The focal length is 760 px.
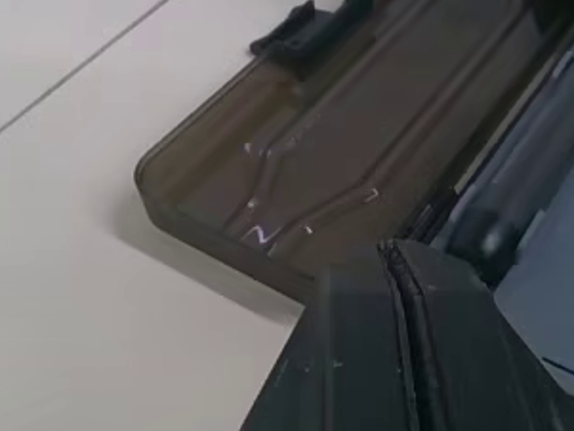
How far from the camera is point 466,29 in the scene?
0.283 m

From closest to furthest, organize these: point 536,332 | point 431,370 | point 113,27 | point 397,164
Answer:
point 431,370 → point 536,332 → point 397,164 → point 113,27

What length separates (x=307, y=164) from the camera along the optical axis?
244mm

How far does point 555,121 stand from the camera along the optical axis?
0.728 feet

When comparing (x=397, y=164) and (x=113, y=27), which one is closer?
(x=397, y=164)

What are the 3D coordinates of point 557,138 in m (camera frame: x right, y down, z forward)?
(0.080, -0.023, 0.218)

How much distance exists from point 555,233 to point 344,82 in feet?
0.330

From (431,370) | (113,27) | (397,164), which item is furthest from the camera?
(113,27)

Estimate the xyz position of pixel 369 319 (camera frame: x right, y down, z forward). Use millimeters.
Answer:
(8, 10, 73)

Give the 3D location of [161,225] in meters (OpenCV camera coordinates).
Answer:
(-0.039, 0.003, 0.238)

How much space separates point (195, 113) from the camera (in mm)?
251

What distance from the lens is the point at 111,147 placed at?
0.891 ft

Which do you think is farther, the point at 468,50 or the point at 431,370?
the point at 468,50

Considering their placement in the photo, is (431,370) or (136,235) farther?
(136,235)

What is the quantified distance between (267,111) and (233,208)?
0.044 metres

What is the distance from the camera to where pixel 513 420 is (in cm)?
6.2

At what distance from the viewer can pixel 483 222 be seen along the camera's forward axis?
19.9cm

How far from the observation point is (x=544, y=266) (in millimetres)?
194

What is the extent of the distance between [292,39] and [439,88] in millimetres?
57

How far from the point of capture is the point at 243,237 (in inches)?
8.92

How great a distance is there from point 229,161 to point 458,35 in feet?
0.338

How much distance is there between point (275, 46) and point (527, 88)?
0.090 metres
